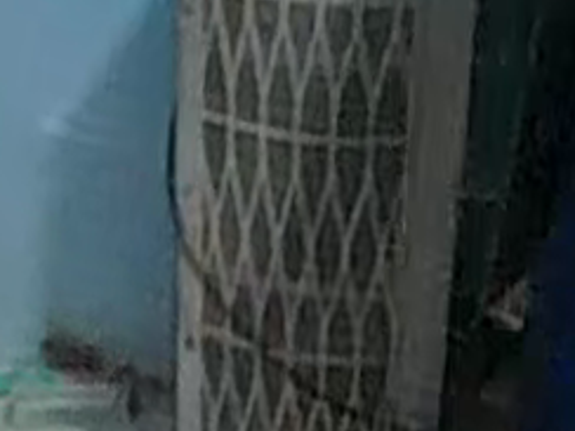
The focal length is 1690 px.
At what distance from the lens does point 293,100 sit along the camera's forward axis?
1.636 metres

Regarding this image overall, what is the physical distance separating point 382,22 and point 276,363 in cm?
38.1

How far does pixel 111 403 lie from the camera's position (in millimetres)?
2086

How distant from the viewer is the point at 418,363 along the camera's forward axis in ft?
5.764

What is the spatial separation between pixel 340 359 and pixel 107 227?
0.418m

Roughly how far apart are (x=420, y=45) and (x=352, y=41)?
2.73 inches

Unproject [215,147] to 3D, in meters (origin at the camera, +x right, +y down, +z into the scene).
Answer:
(-0.069, -0.066, 1.627)

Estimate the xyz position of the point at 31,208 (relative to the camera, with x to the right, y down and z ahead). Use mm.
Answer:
(-309, -8, 2036)

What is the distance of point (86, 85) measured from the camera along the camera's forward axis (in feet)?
5.976

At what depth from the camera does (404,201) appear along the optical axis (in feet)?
5.646

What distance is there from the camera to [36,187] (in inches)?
78.85

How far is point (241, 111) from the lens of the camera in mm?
1624

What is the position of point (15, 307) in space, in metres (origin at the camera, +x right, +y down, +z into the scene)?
(-0.352, 0.119, 2.178)

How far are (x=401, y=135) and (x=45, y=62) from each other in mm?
394

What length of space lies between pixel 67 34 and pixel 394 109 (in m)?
0.352

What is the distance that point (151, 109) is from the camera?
1.849 meters

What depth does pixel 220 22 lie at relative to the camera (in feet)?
5.199
